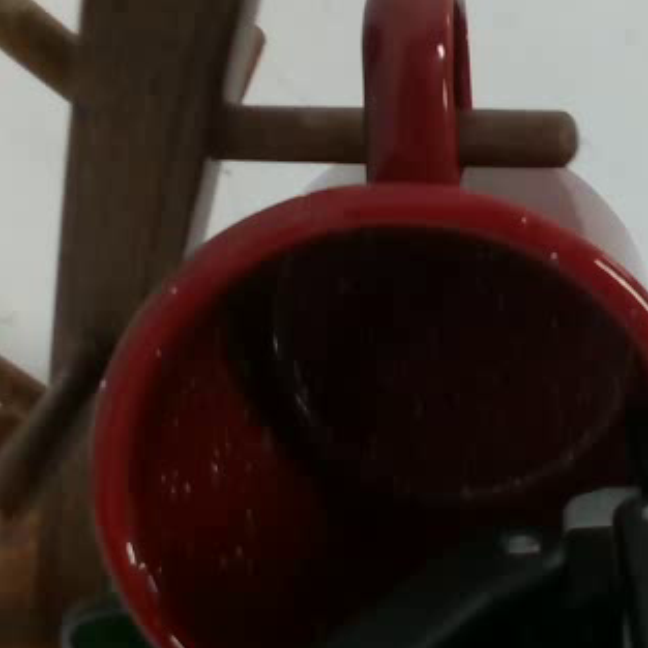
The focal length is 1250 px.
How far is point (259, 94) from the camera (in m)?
0.580
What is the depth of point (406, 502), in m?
0.256
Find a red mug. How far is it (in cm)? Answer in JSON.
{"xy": [394, 367], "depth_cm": 24.9}
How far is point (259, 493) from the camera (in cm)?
23.1
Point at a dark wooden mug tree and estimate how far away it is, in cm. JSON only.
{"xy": [164, 63], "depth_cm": 19.1}
